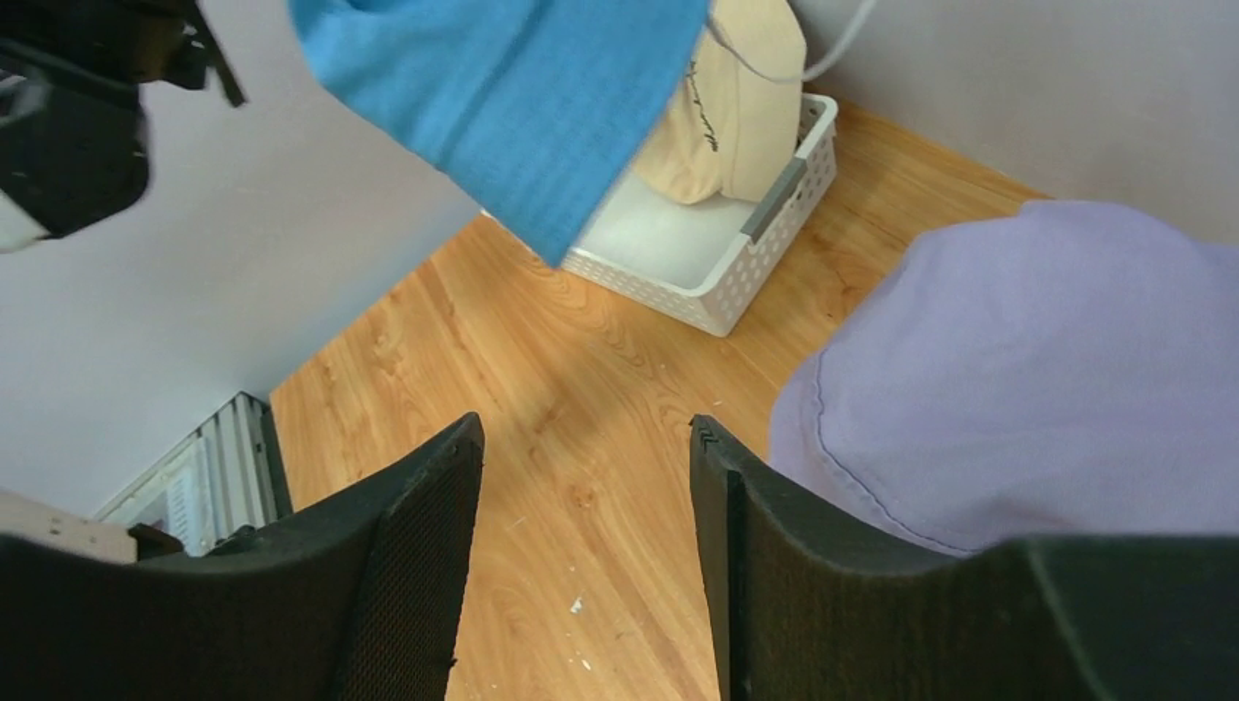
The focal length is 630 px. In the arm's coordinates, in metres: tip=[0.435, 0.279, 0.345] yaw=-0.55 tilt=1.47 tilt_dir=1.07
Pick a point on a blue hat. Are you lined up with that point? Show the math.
Blue hat: at (517, 88)
Going straight down, the gripper lands at: (806, 643)
Gap right in the picture ≈ -0.018 m
Gap up in the picture ≈ 0.114 m
Picture right, in the arm's axes = (cos(yaw), sin(yaw)) = (cos(-0.55), sin(-0.55)) = (0.853, -0.523)
Picture up, in the arm's axes = (-sin(yaw), cos(yaw)) = (0.523, 0.853)
Move = gap right · picture right + gap up · picture up = -0.018 · (0.853, -0.523) + 0.114 · (0.523, 0.853) = (0.044, 0.107) m
New position = tip + move = (0.435, 0.279) + (0.044, 0.107) = (0.479, 0.386) m
Length of the move = √(0.044² + 0.107²) = 0.116 m
Lined up (within 0.02 m)? 0.116 ≥ 0.02, so no
